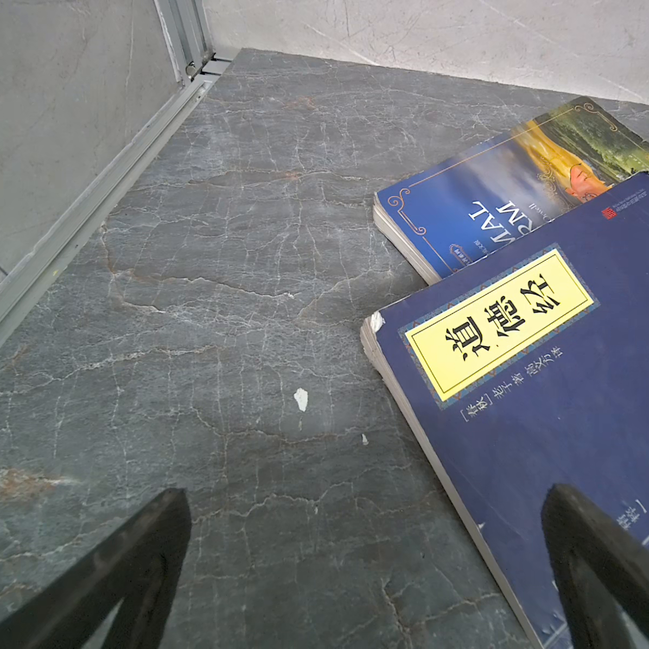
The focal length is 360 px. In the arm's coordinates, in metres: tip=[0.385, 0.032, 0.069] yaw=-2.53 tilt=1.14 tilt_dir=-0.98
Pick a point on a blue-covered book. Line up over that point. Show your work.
Blue-covered book: pixel (593, 362)
Where the gripper would land: (357, 551)
Gap right in the picture ≈ 0.106 m
Gap up in the picture ≈ 0.065 m
Picture right, in the arm's axes = (cos(yaw), sin(yaw)) = (cos(-2.53), sin(-2.53)) = (-0.819, -0.574)
Picture up, in the arm's axes = (-sin(yaw), cos(yaw)) = (0.574, -0.819)
Move = gap right × picture right + gap up × picture up = 0.106 × (-0.819, -0.574) + 0.065 × (0.574, -0.819) = (-0.050, -0.114) m
Goal = tip + move = (0.385, 0.032) + (-0.050, -0.114) = (0.335, -0.082) m
Length of the move = √((-0.050)² + (-0.114)²) = 0.124 m
Lined up before moving (within 0.02 m)? 0.124 ≥ 0.02, so no
